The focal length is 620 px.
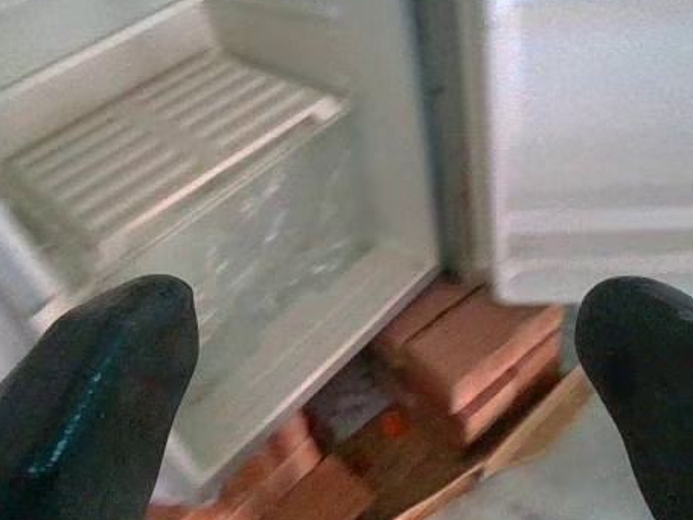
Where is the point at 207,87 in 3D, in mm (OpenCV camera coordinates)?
(-162, -200, 725)

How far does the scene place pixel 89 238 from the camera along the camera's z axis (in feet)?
1.809

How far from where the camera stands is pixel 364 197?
0.784 meters

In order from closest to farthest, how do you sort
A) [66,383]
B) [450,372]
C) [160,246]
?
[66,383], [160,246], [450,372]

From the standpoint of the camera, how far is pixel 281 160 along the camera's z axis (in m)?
0.647

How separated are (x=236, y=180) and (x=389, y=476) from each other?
0.475 meters

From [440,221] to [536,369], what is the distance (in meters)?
0.254

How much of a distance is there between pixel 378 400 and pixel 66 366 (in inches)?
34.95

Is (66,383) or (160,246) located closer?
(66,383)

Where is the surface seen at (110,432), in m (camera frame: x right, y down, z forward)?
(-0.026, 0.019, 0.069)

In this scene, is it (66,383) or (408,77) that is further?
(408,77)

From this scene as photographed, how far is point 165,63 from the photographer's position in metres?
0.787

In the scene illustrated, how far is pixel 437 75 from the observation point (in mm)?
606

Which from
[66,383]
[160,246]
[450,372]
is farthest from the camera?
[450,372]

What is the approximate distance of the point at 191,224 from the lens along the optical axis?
1.952 ft

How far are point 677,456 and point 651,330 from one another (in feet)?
0.053

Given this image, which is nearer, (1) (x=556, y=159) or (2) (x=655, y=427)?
(2) (x=655, y=427)

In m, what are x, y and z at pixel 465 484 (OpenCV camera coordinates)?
(0.155, 0.292, 0.800)

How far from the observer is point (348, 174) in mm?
741

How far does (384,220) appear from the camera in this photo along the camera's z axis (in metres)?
0.806

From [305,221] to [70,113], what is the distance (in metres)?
0.302

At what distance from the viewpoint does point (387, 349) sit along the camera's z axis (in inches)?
32.04

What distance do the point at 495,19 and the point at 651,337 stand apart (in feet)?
1.457
